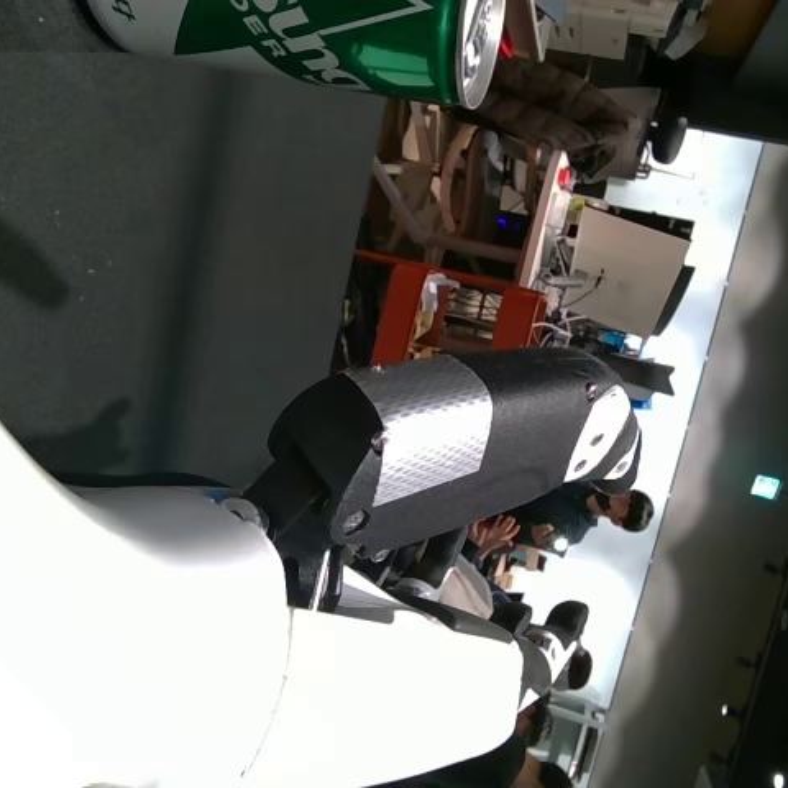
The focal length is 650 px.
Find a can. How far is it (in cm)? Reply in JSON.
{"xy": [419, 50], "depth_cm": 18.2}
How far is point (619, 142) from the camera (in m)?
2.102
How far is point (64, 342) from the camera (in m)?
0.239
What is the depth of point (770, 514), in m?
4.969
